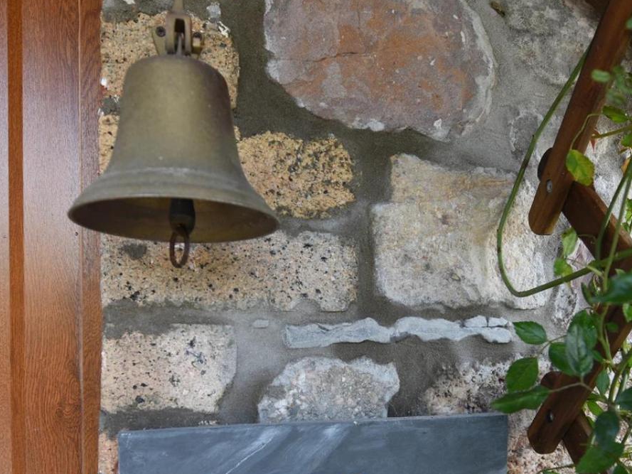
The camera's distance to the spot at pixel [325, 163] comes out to 758 millimeters.
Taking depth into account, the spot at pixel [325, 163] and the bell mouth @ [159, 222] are 155 millimeters apart.
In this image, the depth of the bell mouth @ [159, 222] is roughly 675 millimeters.
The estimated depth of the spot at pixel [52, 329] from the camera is 719 millimeters.
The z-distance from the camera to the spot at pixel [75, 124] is 717 millimeters.
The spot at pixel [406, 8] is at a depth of 779 millimeters.
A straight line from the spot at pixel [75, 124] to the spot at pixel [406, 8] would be 297 millimeters long.
